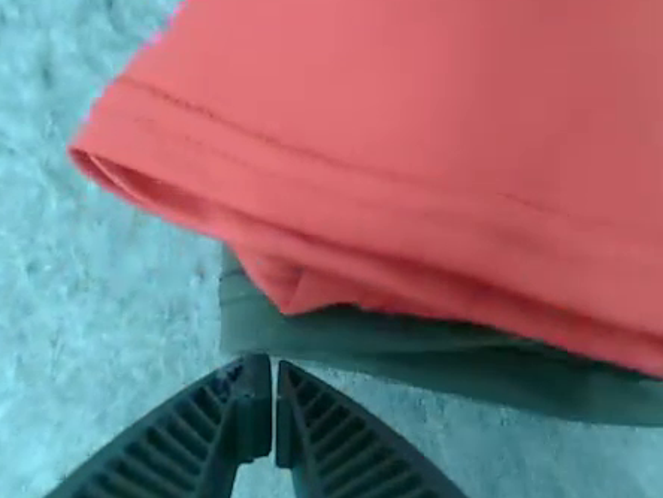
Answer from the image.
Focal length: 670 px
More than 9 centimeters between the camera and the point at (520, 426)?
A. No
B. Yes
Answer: B
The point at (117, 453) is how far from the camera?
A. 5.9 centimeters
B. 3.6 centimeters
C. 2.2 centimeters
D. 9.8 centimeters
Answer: D
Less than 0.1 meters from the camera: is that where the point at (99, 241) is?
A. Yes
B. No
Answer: B
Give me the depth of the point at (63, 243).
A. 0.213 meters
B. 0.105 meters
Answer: A
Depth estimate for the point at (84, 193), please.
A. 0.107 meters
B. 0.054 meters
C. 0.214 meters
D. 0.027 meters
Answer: C
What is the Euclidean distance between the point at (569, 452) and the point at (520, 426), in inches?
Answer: 0.6 inches
